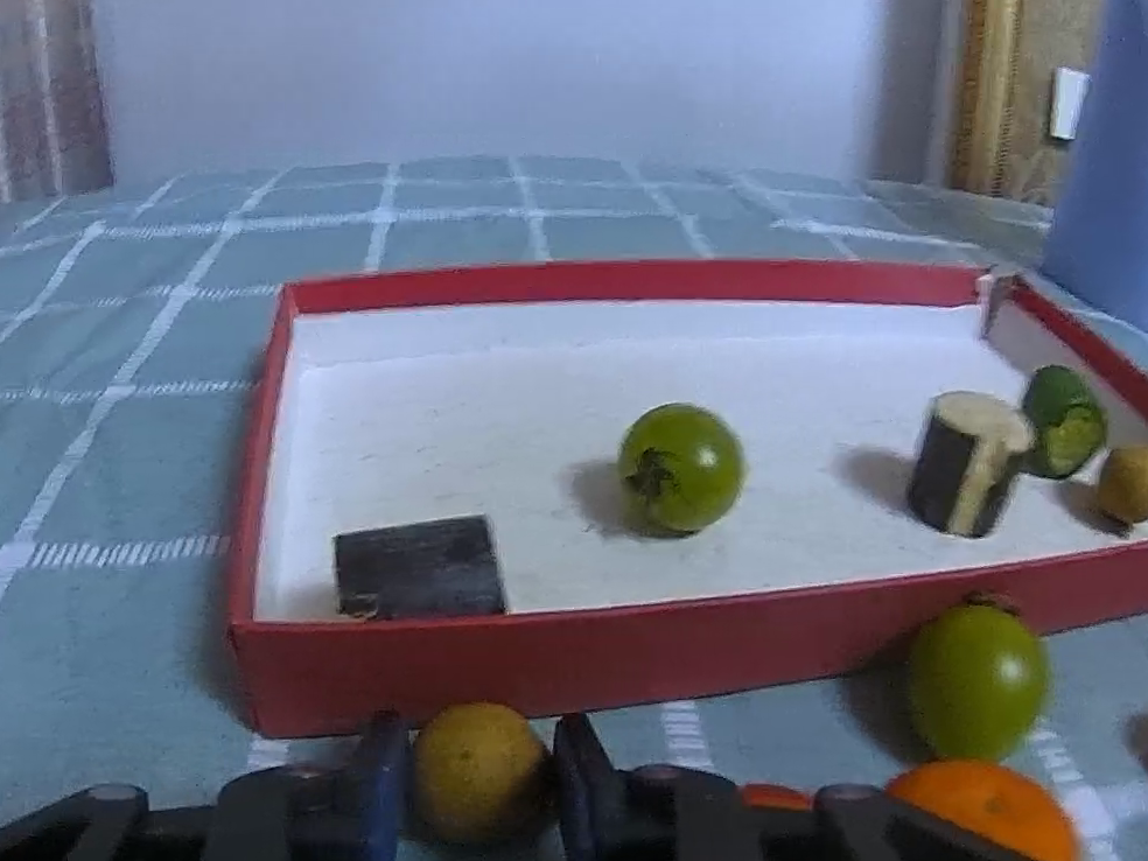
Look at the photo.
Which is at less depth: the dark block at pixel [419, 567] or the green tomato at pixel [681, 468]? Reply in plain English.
Of the dark block at pixel [419, 567] and the green tomato at pixel [681, 468], the one in front from the camera's view is the dark block.
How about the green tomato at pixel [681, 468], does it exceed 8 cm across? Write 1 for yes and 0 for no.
0
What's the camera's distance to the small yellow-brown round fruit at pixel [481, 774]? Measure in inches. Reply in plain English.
From where the picture was taken, the small yellow-brown round fruit at pixel [481, 774] is about 5.7 in away.
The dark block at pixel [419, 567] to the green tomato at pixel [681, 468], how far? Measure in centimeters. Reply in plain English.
The real-world distance between the dark block at pixel [419, 567] and the green tomato at pixel [681, 468] is approximately 8.0 cm.
